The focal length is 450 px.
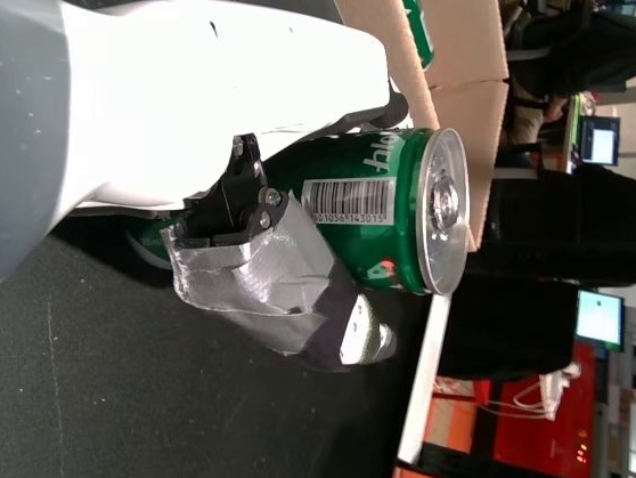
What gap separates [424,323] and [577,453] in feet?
10.571

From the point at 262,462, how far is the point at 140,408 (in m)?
0.107

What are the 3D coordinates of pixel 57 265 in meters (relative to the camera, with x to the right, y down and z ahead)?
(-0.096, 0.010, 0.169)

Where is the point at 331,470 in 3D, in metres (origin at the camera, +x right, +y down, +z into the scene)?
(0.010, 0.181, 0.348)

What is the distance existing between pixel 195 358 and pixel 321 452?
0.524 feet

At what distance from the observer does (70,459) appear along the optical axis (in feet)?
0.572

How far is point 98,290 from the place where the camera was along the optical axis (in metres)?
0.183

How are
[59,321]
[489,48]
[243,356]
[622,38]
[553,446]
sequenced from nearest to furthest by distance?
[59,321] < [243,356] < [489,48] < [622,38] < [553,446]

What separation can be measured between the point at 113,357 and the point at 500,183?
6.521ft

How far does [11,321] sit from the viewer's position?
0.156 m

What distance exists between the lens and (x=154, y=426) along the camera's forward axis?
0.207 meters

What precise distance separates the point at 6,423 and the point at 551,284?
5.694 ft

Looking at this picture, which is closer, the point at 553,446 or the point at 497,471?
the point at 497,471

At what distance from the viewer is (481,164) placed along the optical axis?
1.246ft

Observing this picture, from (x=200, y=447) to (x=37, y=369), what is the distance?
100 millimetres

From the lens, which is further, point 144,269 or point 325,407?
point 325,407

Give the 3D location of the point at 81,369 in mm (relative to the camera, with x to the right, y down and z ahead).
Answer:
(-92, 51, 178)

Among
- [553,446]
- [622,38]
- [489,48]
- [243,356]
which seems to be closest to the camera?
[243,356]

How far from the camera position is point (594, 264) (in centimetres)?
56.7

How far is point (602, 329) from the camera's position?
205.1 cm

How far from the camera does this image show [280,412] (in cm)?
29.1

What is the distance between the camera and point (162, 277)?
21.1 centimetres

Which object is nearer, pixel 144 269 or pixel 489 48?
pixel 144 269
